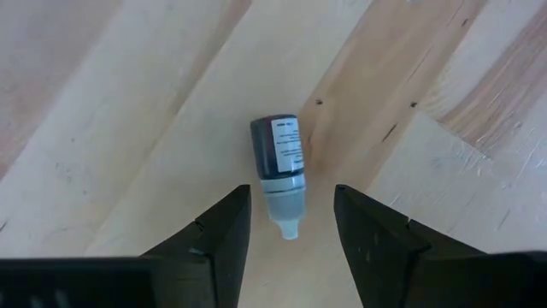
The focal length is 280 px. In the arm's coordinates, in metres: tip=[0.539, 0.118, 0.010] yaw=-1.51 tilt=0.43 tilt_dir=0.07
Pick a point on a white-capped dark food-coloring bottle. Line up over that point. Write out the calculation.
White-capped dark food-coloring bottle: at (274, 129)
Going straight down, the gripper lands at: (299, 200)
Offset right in the picture ≈ -0.009 m
Offset up in the picture ≈ 0.027 m
Picture right, in the arm's axes = (cos(yaw), sin(yaw)) = (cos(-1.51), sin(-1.51)) = (0.061, -0.998)
Picture up, in the arm's axes = (-sin(yaw), cos(yaw)) = (0.998, 0.061)
Move = offset right × picture right + offset up × picture up = -0.009 × (0.061, -0.998) + 0.027 × (0.998, 0.061) = (0.026, 0.011) m
New position = tip + move = (0.539, 0.118) + (0.026, 0.011) = (0.565, 0.129) m
Length of the move = √(0.026² + 0.011²) = 0.028 m
Lined up already (within 0.02 m)? 0.028 ≥ 0.02, so no
